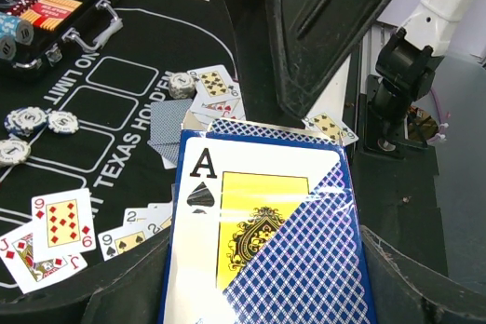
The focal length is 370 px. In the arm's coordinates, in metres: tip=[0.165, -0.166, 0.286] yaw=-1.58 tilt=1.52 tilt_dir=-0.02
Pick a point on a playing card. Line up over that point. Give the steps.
Playing card: pixel (61, 215)
Where the gripper would land: (272, 231)
Offset right in the picture ≈ -0.214 m
Offset up in the picture ≈ 0.149 m
Picture right, in the arm's axes = (cos(yaw), sin(yaw)) = (cos(-1.58), sin(-1.58)) = (-0.009, -1.000)
Picture up, in the arm's axes = (-sin(yaw), cos(yaw)) = (1.000, -0.009)
Move = offset right × picture right + offset up × picture up = -0.214 × (-0.009, -1.000) + 0.149 × (1.000, -0.009) = (0.151, 0.213) m
Goal = tip + move = (0.165, -0.166) + (0.151, 0.213) = (0.316, 0.047) m
Distance to move = √(0.151² + 0.213²) = 0.261 m
Already lined up (within 0.02 m)? 0.261 ≥ 0.02, so no
